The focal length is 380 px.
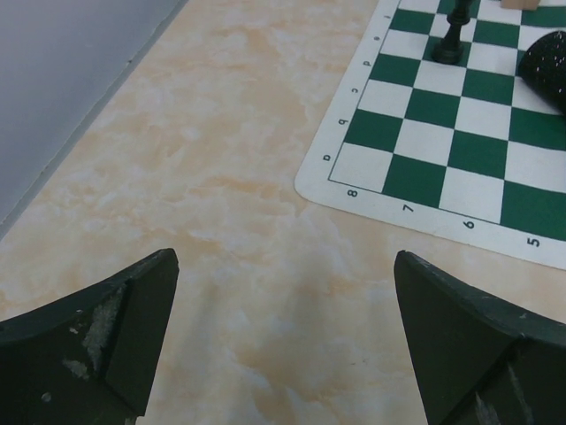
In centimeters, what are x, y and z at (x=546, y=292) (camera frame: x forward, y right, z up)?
(21.0, 14.7, -4.4)

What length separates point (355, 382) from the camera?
0.19 metres

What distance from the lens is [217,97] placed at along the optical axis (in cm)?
32.0

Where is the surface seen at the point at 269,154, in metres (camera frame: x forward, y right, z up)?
(0.282, -0.010, 0.043)

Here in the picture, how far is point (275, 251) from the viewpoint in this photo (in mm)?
237

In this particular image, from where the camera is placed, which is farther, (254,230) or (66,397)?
(254,230)

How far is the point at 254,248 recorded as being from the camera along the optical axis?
240 mm

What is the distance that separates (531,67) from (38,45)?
0.38 metres

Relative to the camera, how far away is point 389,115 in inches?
11.50

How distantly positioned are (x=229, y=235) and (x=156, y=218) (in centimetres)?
5.3

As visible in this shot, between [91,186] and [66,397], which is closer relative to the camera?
[66,397]

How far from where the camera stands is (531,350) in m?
0.07

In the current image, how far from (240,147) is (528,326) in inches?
9.22

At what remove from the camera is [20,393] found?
64mm

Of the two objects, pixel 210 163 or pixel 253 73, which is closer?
pixel 210 163

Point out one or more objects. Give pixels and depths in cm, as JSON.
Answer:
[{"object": "chess mat", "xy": [476, 150], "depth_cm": 26.6}]

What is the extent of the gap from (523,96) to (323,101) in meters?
0.15

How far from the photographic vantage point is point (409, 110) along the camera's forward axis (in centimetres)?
29.4
